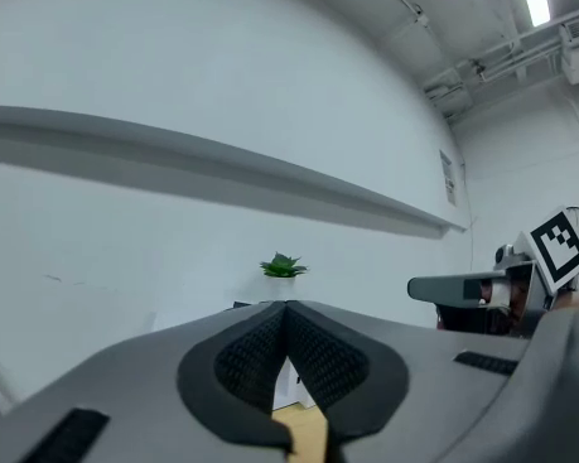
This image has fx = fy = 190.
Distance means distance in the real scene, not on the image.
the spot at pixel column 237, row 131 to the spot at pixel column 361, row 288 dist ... 92.7cm.
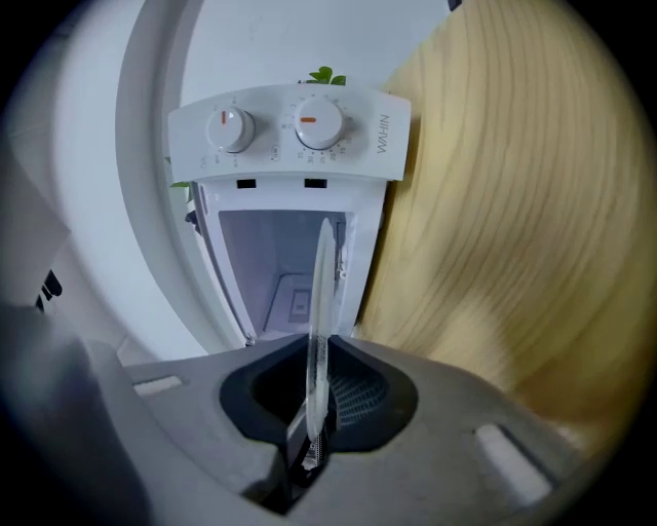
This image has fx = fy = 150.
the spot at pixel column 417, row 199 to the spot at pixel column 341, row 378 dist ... 15.0cm.
